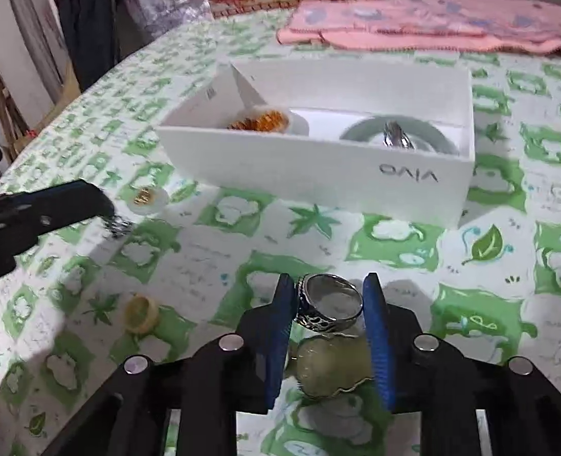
The scene depth at the point at (165, 66) is 41.3 centimetres.
The depth of the point at (538, 100) exceeds that of the point at (473, 215) by 4.1 centimetres.
Between the point at (368, 175) and the point at (271, 203), the lens is nearest to the point at (368, 175).
In the real scene, the point at (368, 175) and the point at (271, 203) are separated by 6.3 centimetres, point to point.
The scene depth at the point at (87, 379) is 13.4 centimetres.
